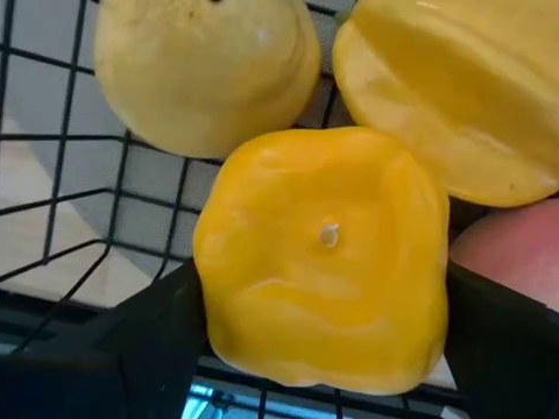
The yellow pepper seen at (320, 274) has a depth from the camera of 91 mm.
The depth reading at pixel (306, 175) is 89 mm.
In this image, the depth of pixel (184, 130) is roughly 122 mm.
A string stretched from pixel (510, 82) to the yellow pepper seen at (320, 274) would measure 84 mm.
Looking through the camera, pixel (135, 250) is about 186 mm away.
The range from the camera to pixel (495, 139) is 124 mm.
